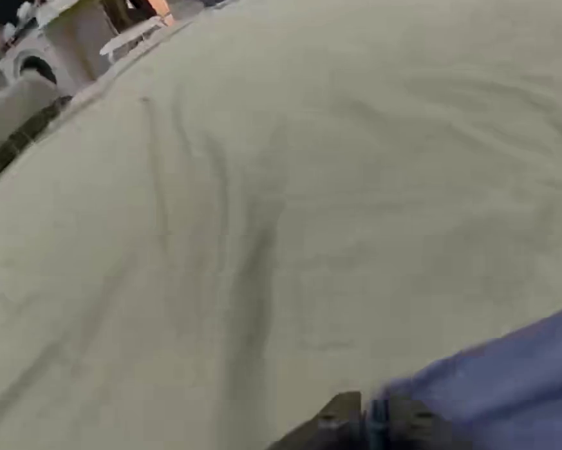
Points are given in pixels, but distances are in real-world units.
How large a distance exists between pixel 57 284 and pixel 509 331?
11.69 inches

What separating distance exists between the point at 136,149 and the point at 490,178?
329 mm

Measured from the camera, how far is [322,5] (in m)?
0.54

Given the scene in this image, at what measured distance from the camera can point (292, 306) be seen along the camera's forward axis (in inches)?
6.45

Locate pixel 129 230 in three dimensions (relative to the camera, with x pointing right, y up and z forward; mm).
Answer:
(-113, -3, 262)

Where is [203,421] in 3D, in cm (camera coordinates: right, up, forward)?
(-3.6, -8.2, 14.1)

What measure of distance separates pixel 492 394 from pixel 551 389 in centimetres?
2.0

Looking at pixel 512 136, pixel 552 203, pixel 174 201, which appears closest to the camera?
pixel 552 203

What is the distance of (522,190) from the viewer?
0.512 ft

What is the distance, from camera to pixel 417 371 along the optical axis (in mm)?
121

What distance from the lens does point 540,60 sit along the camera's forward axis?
23.3 cm

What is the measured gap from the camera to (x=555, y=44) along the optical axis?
245 mm

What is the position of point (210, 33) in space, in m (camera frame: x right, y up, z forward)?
(-0.156, 0.375, 0.667)

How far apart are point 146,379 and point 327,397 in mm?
93

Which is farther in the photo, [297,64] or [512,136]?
[297,64]

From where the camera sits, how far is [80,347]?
20.0 centimetres

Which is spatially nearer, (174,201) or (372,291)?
(372,291)

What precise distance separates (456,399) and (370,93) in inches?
9.34

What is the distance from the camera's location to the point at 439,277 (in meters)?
0.14

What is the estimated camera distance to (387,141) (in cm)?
21.9

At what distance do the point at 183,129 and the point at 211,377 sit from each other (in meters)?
0.26

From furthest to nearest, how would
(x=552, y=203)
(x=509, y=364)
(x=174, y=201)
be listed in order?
(x=174, y=201)
(x=552, y=203)
(x=509, y=364)

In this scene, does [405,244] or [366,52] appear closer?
[405,244]
